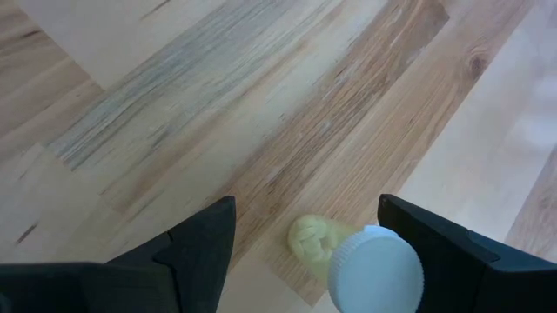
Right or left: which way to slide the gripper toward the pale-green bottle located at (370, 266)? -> right
